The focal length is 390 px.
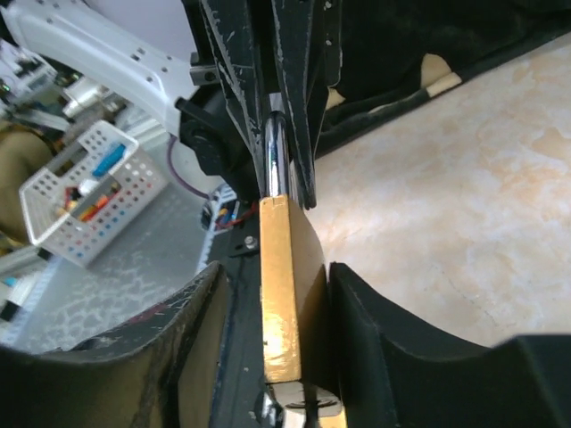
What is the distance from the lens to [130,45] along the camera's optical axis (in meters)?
0.384

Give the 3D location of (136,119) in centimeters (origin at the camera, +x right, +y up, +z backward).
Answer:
(-37.0, 23.4, -96.4)

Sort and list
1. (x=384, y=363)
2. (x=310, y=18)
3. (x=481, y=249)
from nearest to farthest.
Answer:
(x=384, y=363) → (x=310, y=18) → (x=481, y=249)

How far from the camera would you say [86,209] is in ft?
1.856

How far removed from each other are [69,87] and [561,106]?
135.0 centimetres

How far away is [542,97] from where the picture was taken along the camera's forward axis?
0.359m

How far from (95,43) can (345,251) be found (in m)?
0.314

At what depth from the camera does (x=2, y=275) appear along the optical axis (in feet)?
2.362

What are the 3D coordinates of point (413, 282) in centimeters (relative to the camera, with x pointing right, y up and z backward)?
(10.3, -5.5, -31.0)

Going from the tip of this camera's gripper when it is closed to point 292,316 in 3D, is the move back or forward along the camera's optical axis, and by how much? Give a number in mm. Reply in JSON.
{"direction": "back", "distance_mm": 61}

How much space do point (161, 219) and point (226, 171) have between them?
0.204 meters

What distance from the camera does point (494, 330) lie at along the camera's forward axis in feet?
0.837

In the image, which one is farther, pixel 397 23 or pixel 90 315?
pixel 90 315

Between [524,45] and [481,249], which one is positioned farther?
[524,45]

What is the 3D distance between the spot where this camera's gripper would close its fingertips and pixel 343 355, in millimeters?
42

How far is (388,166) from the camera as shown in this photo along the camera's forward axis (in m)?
0.409

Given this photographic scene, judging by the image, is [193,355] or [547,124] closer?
[193,355]

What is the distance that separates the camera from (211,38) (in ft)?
0.571

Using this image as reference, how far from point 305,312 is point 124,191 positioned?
22.06 inches

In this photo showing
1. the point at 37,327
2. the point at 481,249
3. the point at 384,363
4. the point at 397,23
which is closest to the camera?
the point at 384,363

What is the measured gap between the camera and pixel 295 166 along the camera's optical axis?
0.493ft

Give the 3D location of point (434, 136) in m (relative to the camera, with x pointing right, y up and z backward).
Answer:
(0.156, 0.081, -0.403)

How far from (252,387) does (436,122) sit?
0.324m

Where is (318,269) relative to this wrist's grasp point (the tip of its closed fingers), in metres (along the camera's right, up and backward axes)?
(0.012, 0.004, 0.026)

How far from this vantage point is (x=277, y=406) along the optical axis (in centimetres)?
30.1

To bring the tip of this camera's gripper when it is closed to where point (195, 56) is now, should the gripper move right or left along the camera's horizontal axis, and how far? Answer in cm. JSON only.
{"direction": "left", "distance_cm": 4.6}
